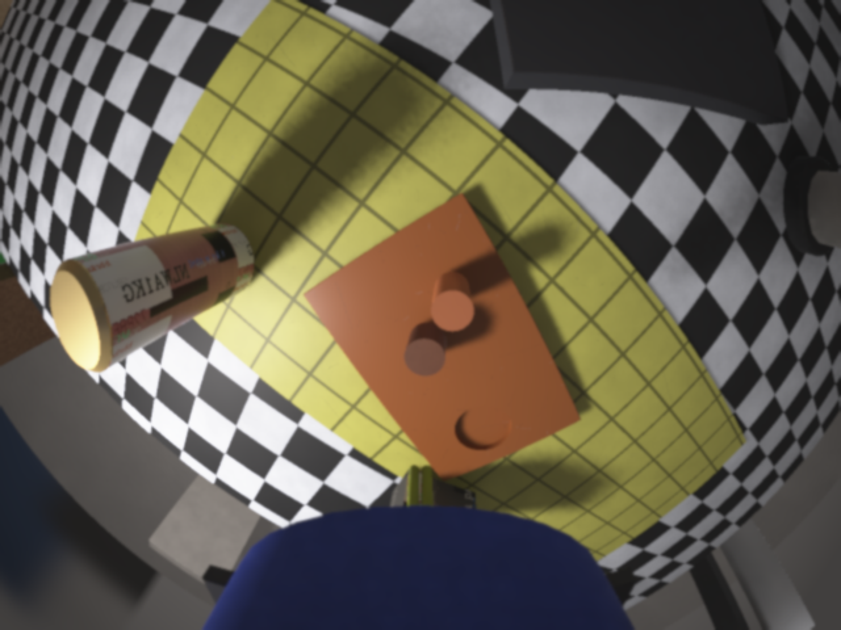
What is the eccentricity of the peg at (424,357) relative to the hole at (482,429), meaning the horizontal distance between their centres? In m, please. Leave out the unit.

0.080

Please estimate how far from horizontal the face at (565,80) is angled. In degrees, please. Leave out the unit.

89

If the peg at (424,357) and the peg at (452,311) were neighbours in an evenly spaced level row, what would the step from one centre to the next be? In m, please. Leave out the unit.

0.036

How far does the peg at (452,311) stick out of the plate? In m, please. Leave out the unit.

0.044

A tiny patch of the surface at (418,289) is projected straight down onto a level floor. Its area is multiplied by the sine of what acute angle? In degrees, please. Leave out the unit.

90

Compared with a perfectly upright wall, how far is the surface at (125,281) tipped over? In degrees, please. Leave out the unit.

0

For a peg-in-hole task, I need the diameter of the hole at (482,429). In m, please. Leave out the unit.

0.041

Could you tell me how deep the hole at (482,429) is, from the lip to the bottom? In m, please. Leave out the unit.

0.006

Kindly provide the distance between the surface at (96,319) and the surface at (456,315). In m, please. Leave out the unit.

0.161

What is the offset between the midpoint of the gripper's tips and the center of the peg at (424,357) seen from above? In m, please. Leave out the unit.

0.014

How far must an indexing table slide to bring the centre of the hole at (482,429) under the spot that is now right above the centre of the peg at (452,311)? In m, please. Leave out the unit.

0.105

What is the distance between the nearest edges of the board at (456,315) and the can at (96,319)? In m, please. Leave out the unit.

0.042

